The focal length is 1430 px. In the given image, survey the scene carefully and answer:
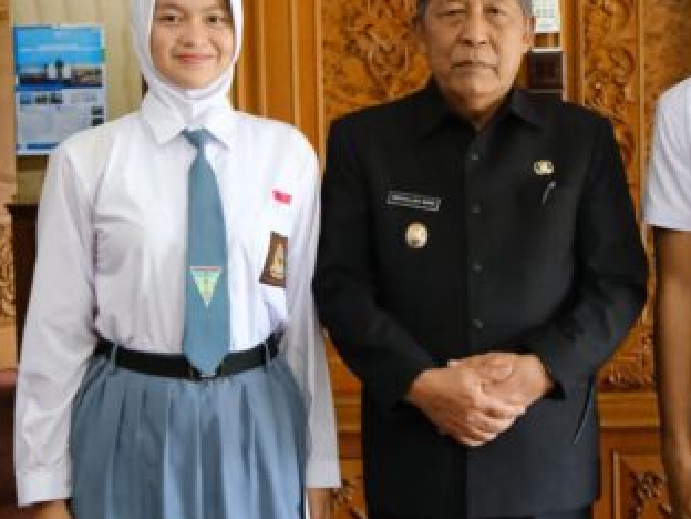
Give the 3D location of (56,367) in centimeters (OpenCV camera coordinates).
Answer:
(-41, 15, 210)

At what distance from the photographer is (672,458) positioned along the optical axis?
219 cm

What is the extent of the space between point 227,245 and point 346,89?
3.59 ft

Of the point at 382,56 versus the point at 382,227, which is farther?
the point at 382,56

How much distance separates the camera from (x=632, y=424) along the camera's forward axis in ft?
10.1

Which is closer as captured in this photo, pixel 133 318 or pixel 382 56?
pixel 133 318

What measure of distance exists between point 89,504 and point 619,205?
0.89 metres

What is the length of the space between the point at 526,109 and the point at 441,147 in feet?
0.45

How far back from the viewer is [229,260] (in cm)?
205

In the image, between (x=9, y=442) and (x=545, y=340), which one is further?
(x=9, y=442)

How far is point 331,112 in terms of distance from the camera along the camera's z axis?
10.1 feet

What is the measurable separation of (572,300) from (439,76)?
39cm

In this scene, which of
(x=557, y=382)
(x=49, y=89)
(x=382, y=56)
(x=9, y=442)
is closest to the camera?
(x=557, y=382)

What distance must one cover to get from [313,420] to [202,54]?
1.88ft

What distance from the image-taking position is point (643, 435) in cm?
309

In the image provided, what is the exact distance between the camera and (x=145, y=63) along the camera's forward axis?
82.4 inches

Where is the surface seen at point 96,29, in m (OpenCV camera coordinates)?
(-1.41, -1.31, 8.25)

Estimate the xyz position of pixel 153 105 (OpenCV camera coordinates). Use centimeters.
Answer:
(-28, -22, 210)

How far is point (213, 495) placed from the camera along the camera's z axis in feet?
6.75

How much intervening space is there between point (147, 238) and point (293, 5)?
1.15 m

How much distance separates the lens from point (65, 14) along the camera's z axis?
8310mm

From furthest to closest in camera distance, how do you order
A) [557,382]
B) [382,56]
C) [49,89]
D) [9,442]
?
[49,89] > [9,442] > [382,56] > [557,382]

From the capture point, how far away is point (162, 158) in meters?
2.09
